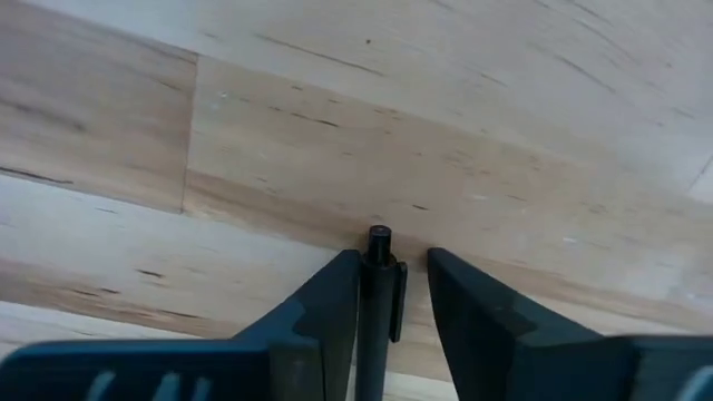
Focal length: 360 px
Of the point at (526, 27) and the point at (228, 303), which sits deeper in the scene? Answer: point at (228, 303)
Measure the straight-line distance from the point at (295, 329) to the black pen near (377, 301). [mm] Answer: 41
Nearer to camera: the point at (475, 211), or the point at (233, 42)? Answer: point at (233, 42)
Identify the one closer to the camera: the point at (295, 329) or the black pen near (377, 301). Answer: point at (295, 329)
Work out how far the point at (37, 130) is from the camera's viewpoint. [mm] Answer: 80
